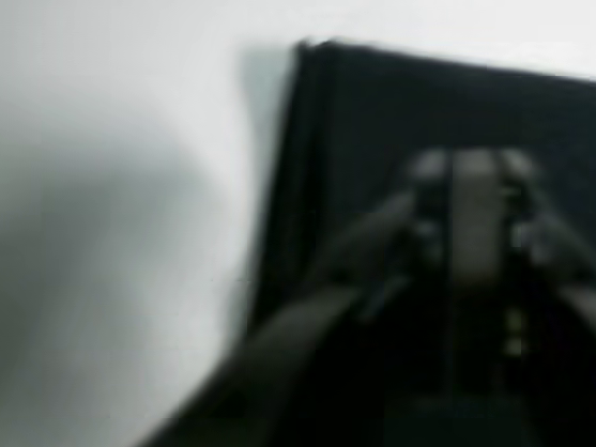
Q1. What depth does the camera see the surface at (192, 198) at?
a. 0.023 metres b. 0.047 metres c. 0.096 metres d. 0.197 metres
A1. d.

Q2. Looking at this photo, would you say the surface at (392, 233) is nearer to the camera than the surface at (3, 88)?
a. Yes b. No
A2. a.

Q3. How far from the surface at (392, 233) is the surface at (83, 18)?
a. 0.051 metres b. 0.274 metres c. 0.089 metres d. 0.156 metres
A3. d.

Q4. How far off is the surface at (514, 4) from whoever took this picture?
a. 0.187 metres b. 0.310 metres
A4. a.

